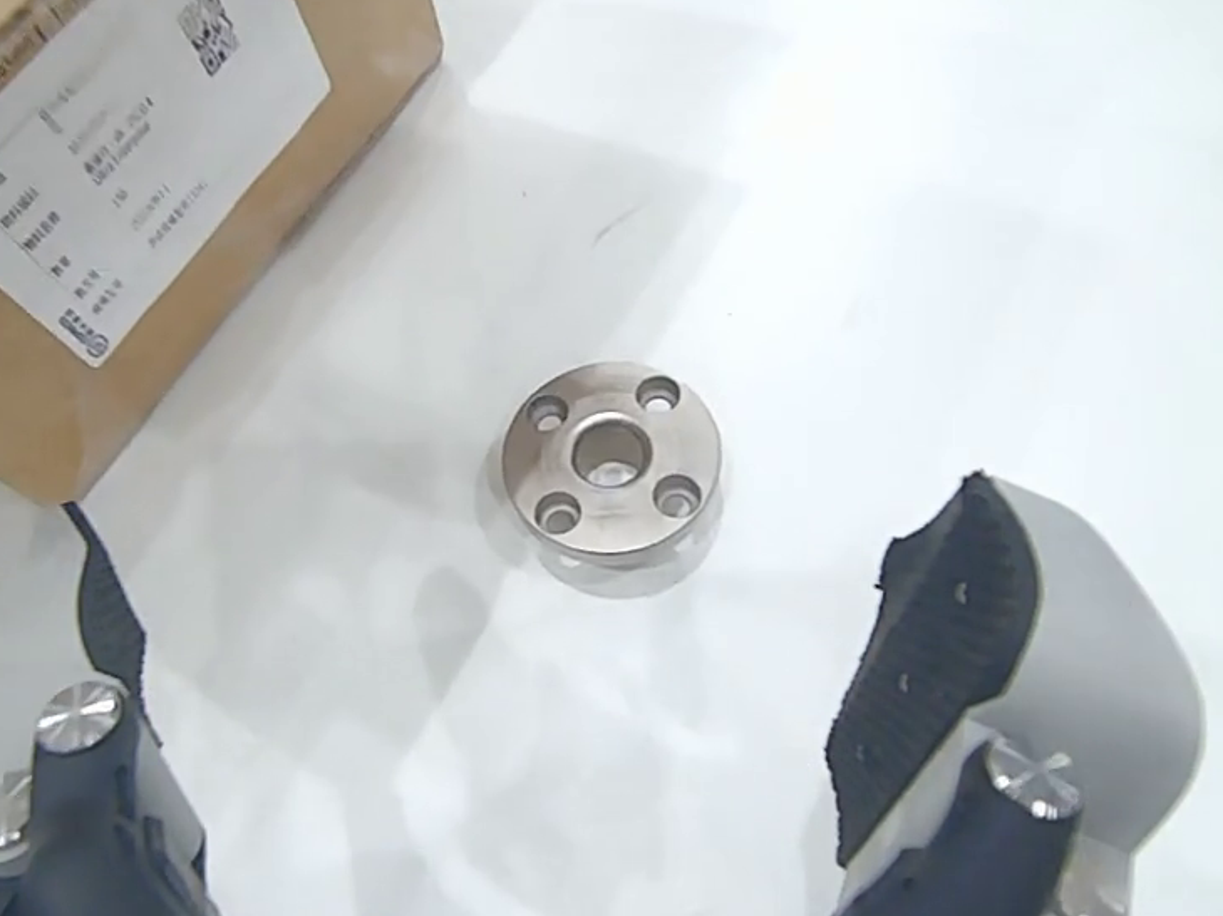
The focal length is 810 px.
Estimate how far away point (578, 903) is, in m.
0.184
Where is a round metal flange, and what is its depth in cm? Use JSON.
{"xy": [610, 454], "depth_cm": 21.2}
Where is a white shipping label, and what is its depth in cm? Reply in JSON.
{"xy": [81, 190], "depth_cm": 22.0}
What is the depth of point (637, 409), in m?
0.211
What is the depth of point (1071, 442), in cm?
20.5
